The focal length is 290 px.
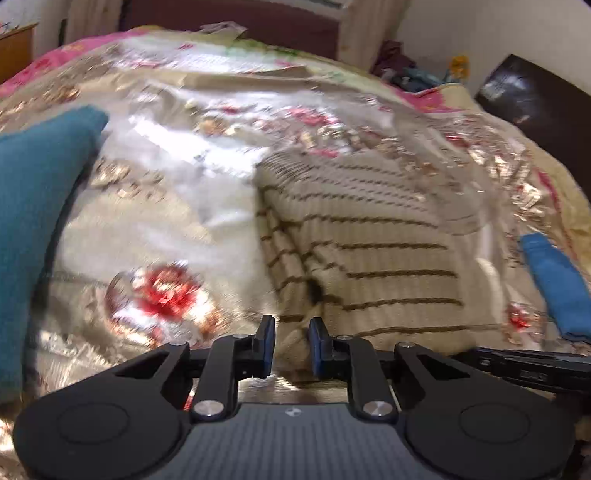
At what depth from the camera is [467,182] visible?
0.573 m

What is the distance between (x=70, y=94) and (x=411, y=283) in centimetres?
59.1

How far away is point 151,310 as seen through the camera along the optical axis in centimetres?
17.7

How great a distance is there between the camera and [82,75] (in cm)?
42.3

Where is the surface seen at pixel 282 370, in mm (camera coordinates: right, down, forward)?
(-8, 86, 175)

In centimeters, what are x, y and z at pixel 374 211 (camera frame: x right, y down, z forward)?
(7.3, -2.7, 26.0)

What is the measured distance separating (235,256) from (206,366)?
0.169 metres

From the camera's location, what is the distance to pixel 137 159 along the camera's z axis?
272 millimetres

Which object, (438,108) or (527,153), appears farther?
(438,108)

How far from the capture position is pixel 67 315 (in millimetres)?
148

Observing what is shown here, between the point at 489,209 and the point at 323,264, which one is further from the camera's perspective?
the point at 489,209

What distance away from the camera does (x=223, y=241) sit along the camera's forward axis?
249 mm

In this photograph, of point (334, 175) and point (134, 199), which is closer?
point (134, 199)

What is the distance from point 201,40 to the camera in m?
0.927

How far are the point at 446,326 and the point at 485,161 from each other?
2.606 feet

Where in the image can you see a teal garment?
(24, 228)

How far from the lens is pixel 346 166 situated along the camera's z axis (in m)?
0.335

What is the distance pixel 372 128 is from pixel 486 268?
0.385m
